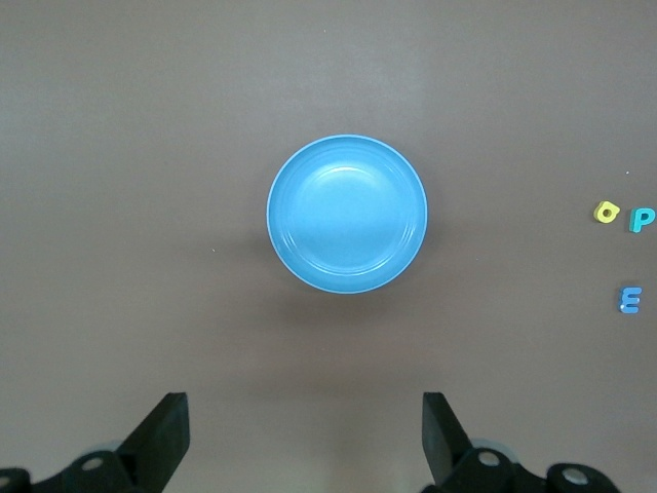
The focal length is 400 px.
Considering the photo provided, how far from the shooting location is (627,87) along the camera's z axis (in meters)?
0.47

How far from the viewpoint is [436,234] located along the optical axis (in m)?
0.52

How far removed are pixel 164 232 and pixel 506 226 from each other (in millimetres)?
444

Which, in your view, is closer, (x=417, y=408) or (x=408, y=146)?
(x=408, y=146)

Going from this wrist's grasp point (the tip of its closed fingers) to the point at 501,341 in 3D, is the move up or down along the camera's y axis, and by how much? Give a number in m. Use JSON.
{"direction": "down", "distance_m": 0.063}

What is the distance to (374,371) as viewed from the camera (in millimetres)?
561

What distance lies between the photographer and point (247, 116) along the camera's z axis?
0.48 meters

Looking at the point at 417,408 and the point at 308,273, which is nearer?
the point at 308,273

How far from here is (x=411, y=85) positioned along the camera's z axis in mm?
474

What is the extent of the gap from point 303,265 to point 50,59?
389 millimetres

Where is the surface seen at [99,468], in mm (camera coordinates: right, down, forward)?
(-59, 56, 101)

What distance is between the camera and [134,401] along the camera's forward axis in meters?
0.57

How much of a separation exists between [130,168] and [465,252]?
0.44 m

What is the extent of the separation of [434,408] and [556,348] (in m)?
0.51

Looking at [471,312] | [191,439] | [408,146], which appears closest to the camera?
[408,146]

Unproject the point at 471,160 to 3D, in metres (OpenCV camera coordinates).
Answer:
(0.174, -0.112, 0.494)

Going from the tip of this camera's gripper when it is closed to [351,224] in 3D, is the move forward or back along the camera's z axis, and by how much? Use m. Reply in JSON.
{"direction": "forward", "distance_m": 0.342}

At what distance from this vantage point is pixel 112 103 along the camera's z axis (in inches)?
18.94

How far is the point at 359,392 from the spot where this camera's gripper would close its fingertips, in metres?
0.43

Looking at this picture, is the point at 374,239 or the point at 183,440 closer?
the point at 183,440

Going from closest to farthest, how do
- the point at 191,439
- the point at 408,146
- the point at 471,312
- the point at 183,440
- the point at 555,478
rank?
the point at 555,478
the point at 183,440
the point at 408,146
the point at 471,312
the point at 191,439

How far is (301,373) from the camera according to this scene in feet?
1.85

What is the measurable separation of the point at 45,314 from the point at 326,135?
456mm

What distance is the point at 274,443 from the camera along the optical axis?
0.59 meters

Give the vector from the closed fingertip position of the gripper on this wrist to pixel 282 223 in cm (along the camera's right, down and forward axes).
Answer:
(-5.1, -9.7, 33.6)

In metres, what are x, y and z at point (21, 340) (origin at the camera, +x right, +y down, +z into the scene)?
(-0.437, 0.126, 0.554)

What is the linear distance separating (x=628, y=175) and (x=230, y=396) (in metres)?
0.61
